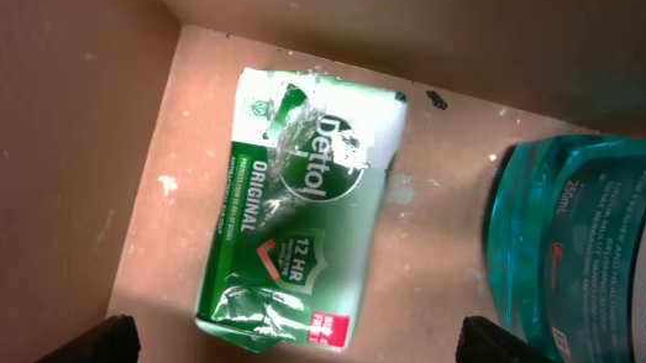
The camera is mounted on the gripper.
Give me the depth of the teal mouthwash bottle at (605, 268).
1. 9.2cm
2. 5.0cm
1.
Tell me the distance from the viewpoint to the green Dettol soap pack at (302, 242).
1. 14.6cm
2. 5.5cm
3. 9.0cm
1.
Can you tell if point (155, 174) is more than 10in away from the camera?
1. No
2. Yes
1.
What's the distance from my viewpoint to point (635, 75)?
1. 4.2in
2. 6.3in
1.
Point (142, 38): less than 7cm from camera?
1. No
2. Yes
1.
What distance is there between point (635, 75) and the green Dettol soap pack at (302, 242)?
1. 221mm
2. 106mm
2.
